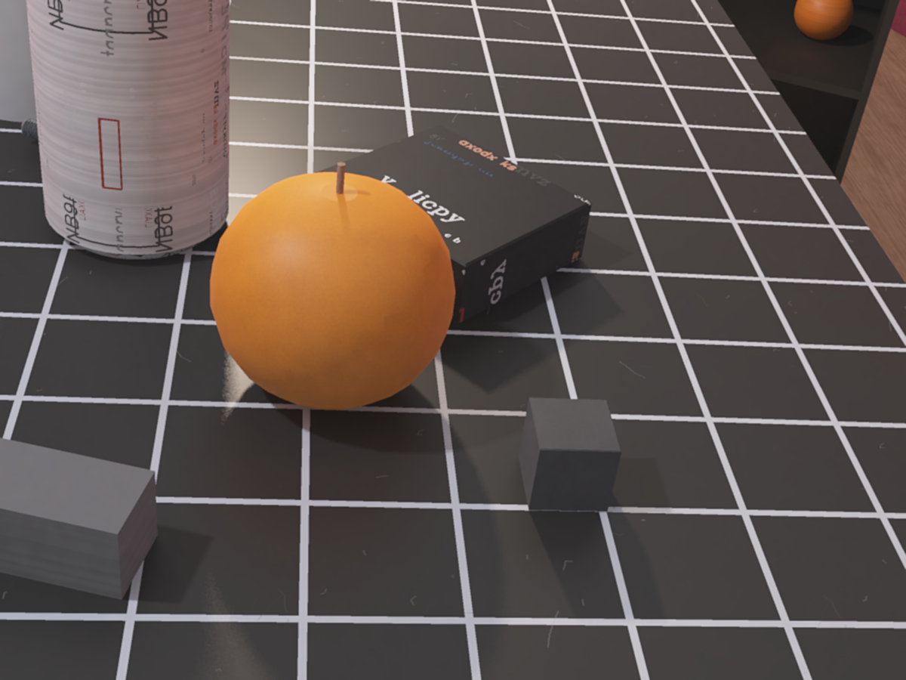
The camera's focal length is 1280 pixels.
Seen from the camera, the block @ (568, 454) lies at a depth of 40 cm.
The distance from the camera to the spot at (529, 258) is 51 cm.
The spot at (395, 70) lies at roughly 68 cm from the camera.
